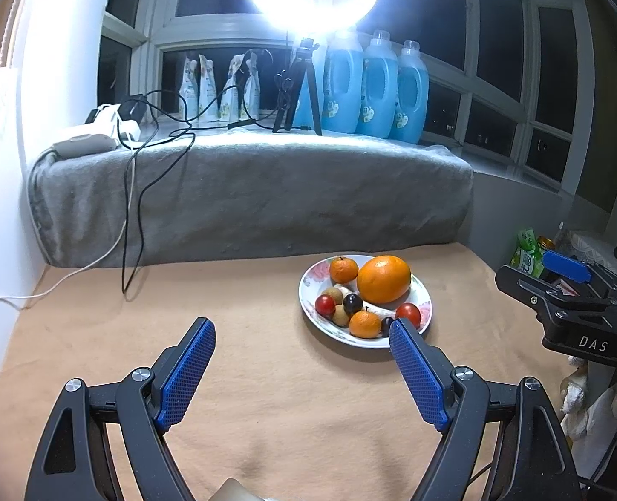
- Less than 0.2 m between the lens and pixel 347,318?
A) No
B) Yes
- A
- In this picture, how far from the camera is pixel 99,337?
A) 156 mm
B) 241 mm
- B
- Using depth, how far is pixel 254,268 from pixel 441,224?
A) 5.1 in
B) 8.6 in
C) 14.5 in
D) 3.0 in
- C
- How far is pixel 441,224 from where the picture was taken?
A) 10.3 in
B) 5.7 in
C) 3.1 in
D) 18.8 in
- D
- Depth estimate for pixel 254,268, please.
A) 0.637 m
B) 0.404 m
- B
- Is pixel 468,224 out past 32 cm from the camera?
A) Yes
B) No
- A
